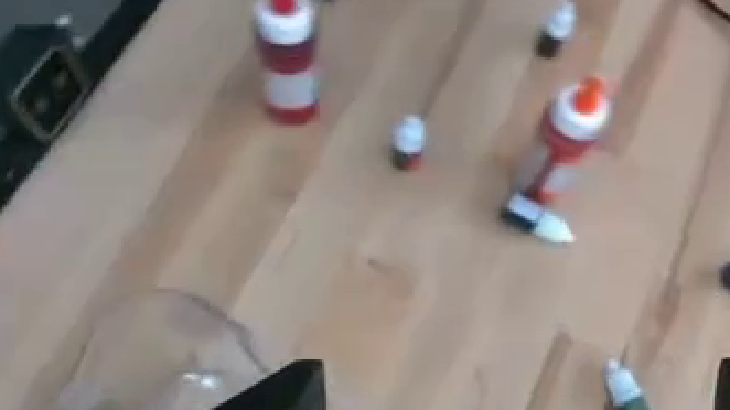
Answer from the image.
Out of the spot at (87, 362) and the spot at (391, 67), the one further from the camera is the spot at (391, 67).
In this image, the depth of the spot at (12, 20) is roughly 1463 mm.
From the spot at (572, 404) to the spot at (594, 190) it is 143 mm.
